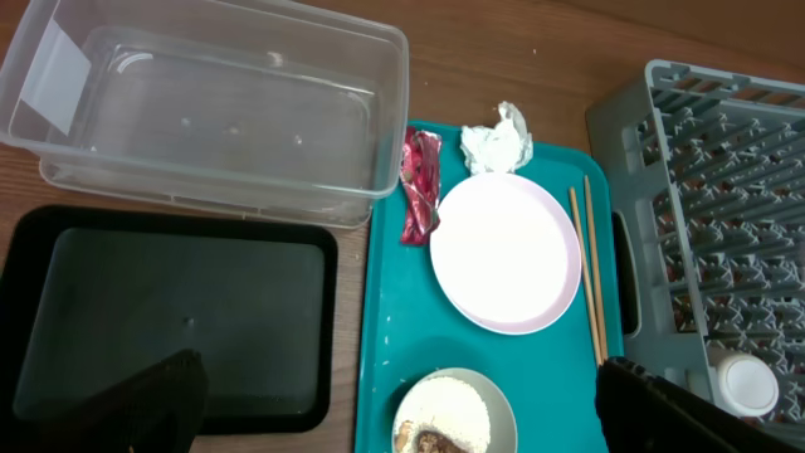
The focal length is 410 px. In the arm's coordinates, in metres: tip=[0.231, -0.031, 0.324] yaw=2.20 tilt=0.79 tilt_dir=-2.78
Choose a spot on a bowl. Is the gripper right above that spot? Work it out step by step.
Bowl: pixel (498, 408)
Going straight down, the gripper lands at: (316, 357)
Error right in the image ≈ 0.178 m
Error up in the image ≈ -0.047 m
Image right, in the arm's axes = (cos(yaw), sin(yaw)) = (cos(2.20), sin(2.20)) = (-0.589, 0.808)
Image up, in the arm's axes = (-sin(yaw), cos(yaw)) = (-0.808, -0.589)
Move = error right × image right + error up × image up = 0.178 × (-0.589, 0.808) + (-0.047) × (-0.808, -0.589) = (-0.067, 0.172) m
New position = tip + move = (0.231, -0.031) + (-0.067, 0.172) = (0.164, 0.141) m
Distance to move = √((-0.067)² + 0.172²) = 0.185 m
Lined up (within 0.02 m)? 0.185 ≥ 0.02, so no
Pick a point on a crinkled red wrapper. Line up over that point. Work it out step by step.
Crinkled red wrapper: pixel (420, 178)
Going straight down, the gripper lands at: (316, 357)
Error right in the image ≈ 0.102 m
Error up in the image ≈ 0.194 m
Image right, in the arm's axes = (cos(yaw), sin(yaw)) = (cos(2.20), sin(2.20)) = (-0.589, 0.808)
Image up, in the arm's axes = (-sin(yaw), cos(yaw)) = (-0.808, -0.589)
Move = error right × image right + error up × image up = 0.102 × (-0.589, 0.808) + 0.194 × (-0.808, -0.589) = (-0.217, -0.032) m
New position = tip + move = (0.231, -0.031) + (-0.217, -0.032) = (0.014, -0.063) m
Distance to move = √((-0.217)² + (-0.032)²) = 0.219 m
Lined up before moving (within 0.02 m)? 0.219 ≥ 0.02, so no
